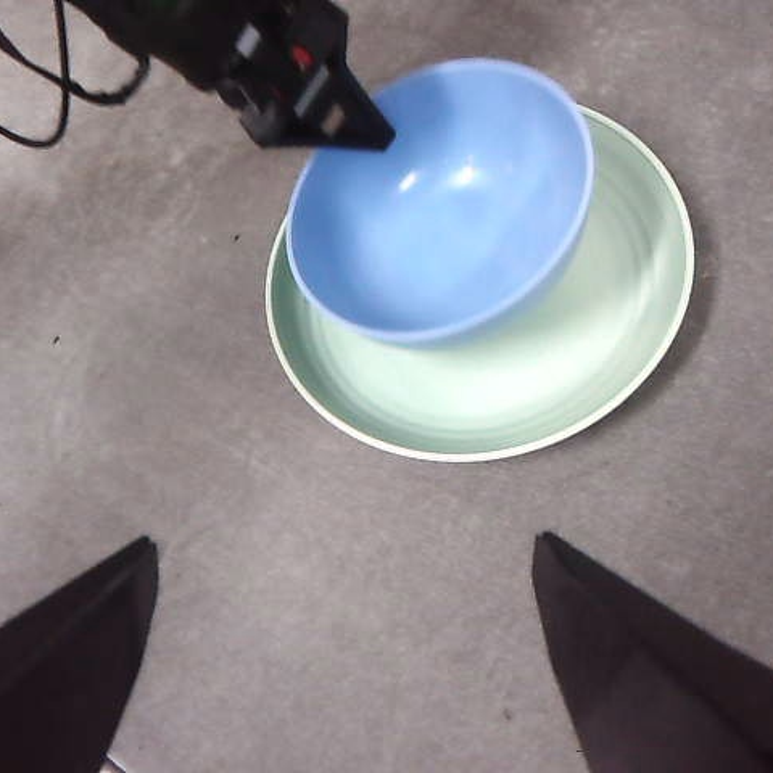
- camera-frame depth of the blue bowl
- Roughly 14.5 inches.
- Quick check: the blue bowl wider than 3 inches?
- Yes.
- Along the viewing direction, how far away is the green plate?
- 13.3 inches or so.
